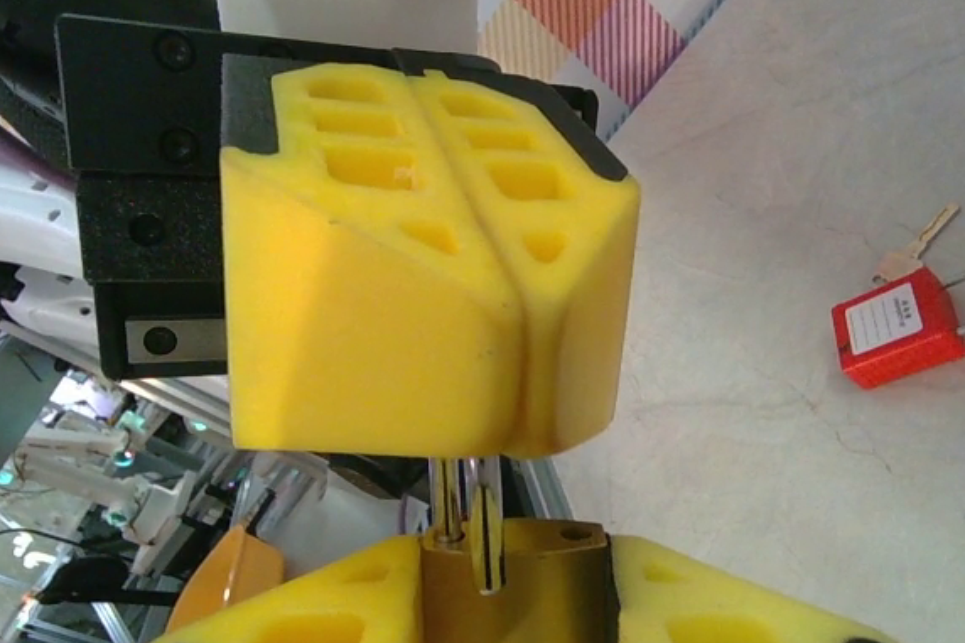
> Sliding the camera sideways to get the key at [900, 264] out of the shot quickest, which way should it move, left or right?
Left.
> A pointer held at the key at [900, 264] should indicate the brass padlock at [513, 642]. Which way in the image does it aim horizontally, right or left?
Left.
> If a scanner read this picture from top to bottom, which of the brass padlock at [513, 642] or the key at [900, 264] would get scanned first?
The key.
> With y growing downward, would a filter keeping objects whose y is greater than the y of the brass padlock at [513, 642] keep the key at [900, 264]?
No.
